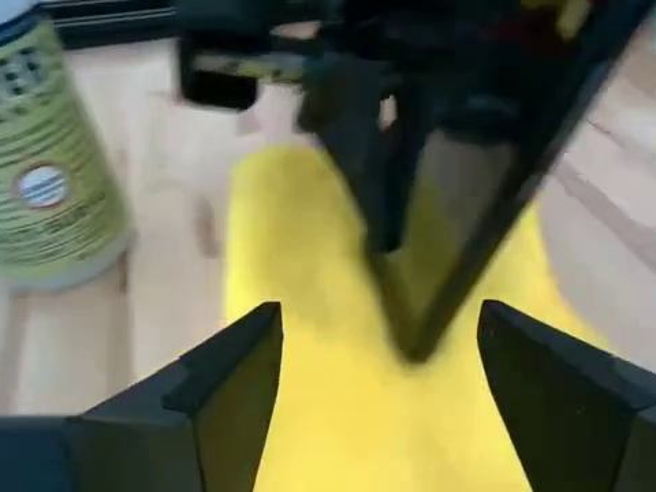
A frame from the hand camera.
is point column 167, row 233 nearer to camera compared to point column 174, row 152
yes

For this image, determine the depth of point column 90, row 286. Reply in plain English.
Point column 90, row 286 appears at a camera distance of 223 millimetres.

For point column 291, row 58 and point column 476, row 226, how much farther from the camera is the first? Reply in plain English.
Depth-wise, point column 291, row 58 exceeds point column 476, row 226 by 64 millimetres.

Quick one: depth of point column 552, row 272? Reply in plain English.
Point column 552, row 272 is at a depth of 218 millimetres.

